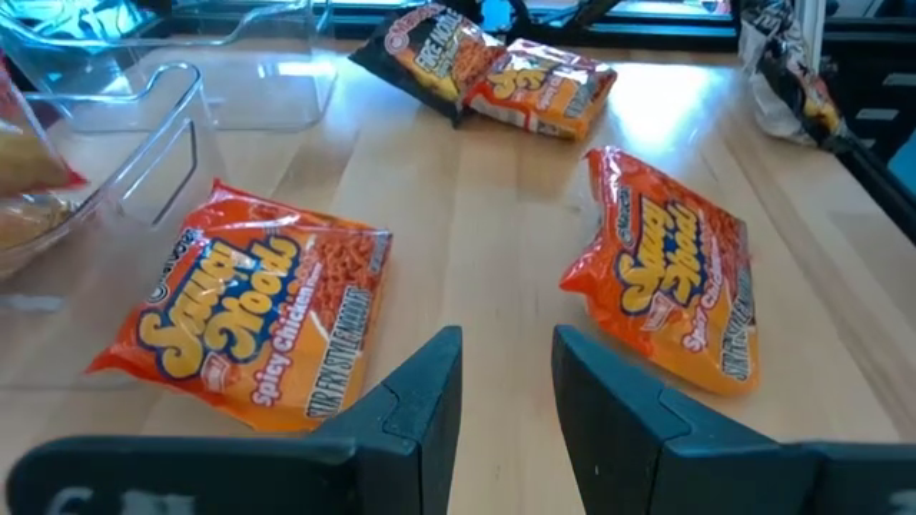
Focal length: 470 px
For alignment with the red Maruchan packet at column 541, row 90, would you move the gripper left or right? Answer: Right, judging by the image.
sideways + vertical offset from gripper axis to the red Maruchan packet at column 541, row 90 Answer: Move 57 millimeters right and 58 millimeters up.
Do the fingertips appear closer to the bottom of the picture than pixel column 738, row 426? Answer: No.
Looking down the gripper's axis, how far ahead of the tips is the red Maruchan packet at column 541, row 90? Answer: 330 millimeters ahead.
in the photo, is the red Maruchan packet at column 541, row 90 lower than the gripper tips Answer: No.
